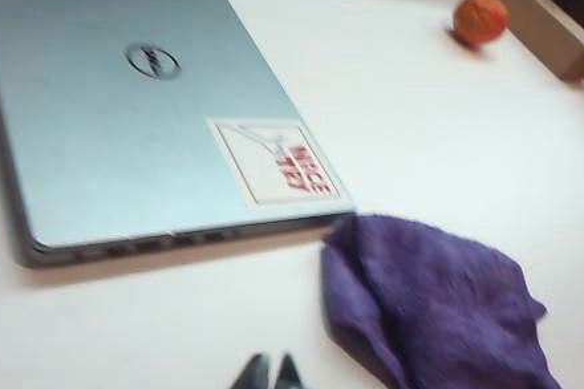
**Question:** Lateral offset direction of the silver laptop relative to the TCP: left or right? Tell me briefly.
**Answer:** Easy: left.

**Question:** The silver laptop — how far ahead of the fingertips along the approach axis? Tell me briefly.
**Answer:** Still 297 millimetres.

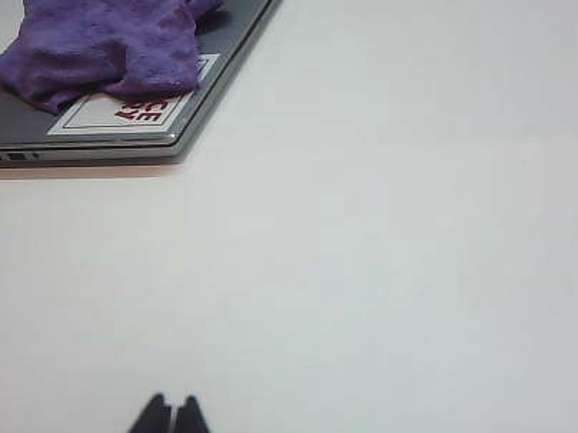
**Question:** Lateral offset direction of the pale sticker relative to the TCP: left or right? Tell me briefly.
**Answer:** Easy: left.

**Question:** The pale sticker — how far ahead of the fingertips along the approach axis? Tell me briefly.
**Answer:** Still 317 millimetres.

